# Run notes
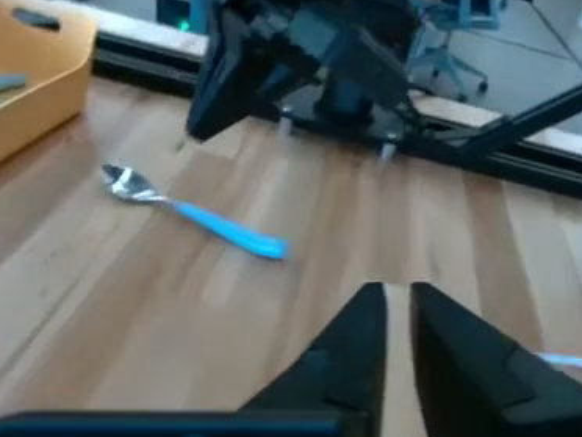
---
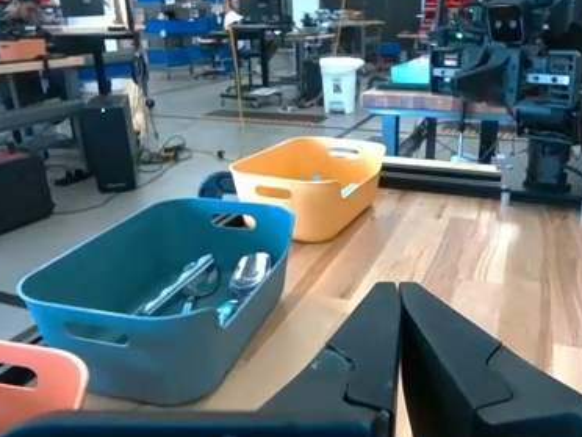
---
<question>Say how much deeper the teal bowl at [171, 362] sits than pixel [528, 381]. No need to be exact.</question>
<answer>11 inches</answer>
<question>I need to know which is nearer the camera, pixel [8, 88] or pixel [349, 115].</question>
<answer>pixel [8, 88]</answer>
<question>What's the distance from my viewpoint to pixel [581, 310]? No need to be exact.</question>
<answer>17 inches</answer>
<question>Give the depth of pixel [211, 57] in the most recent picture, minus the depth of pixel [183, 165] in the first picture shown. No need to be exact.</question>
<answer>203 inches</answer>
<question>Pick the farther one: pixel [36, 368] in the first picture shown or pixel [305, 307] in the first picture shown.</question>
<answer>pixel [305, 307] in the first picture shown</answer>
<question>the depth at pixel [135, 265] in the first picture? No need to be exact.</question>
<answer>13 inches</answer>
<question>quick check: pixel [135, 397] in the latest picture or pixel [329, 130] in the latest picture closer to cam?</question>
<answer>pixel [135, 397] in the latest picture</answer>
